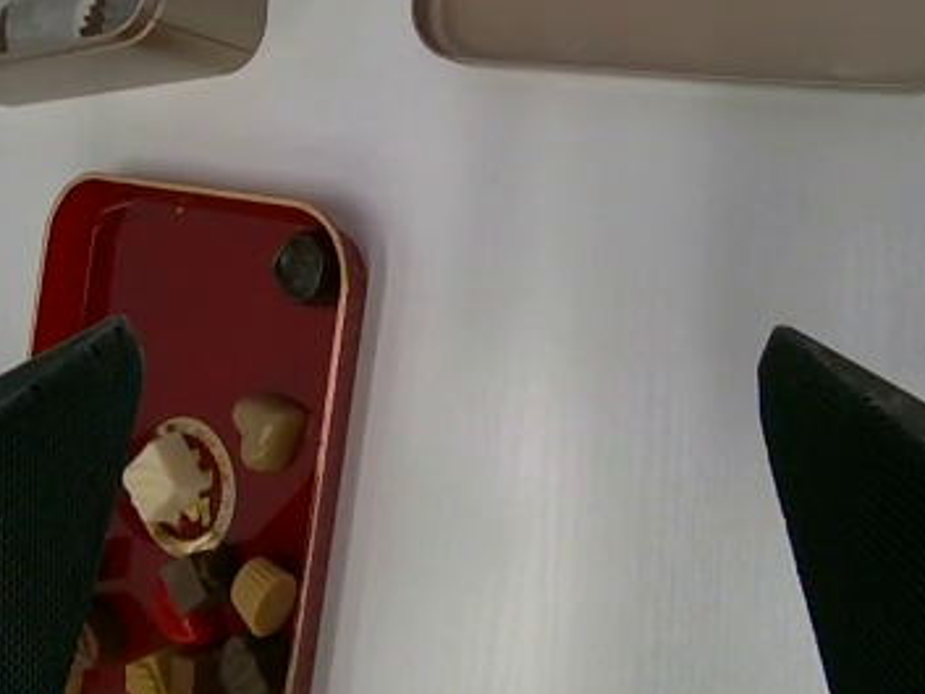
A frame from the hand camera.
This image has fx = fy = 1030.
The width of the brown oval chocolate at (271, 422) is 2.5 centimeters.
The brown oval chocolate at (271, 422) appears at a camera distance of 37.6 centimeters.
